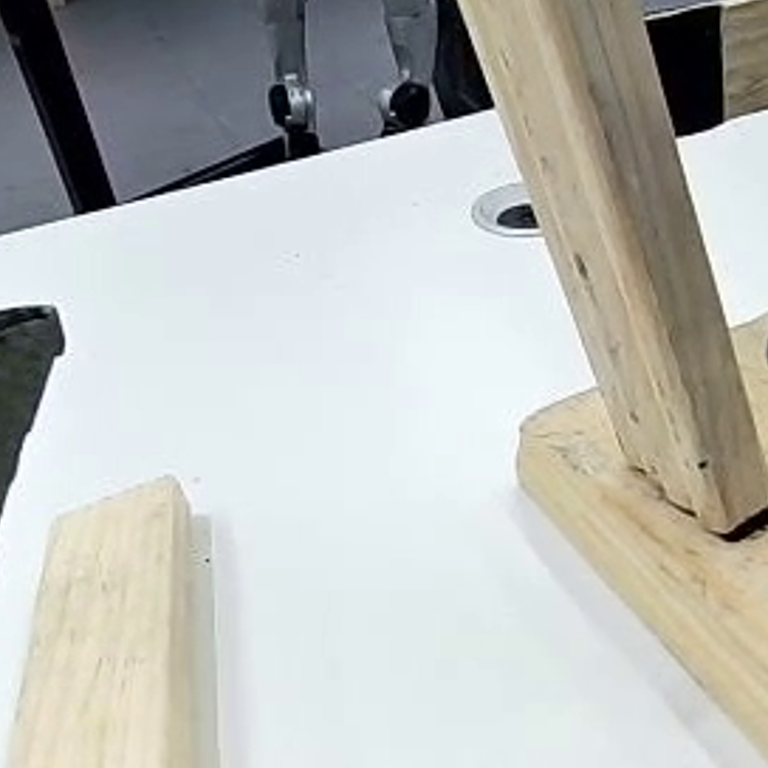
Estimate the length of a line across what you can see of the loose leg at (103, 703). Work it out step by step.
Physical size ≈ 4.4 cm
Edges: (18, 703), (213, 703)
Apparent size = 213 - 18 = 195 px
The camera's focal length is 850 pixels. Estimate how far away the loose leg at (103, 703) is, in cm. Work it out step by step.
Depth = focal length · physical size / apparent size = 850 · 4.4 / 195 = 19.2 cm
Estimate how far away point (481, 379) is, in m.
0.309
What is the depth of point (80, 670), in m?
0.198
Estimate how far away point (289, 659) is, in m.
0.219
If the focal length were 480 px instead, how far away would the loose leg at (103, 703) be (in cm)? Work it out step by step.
Depth = focal length · physical size / apparent size = 480 · 4.4 / 195 = 10.8 cm
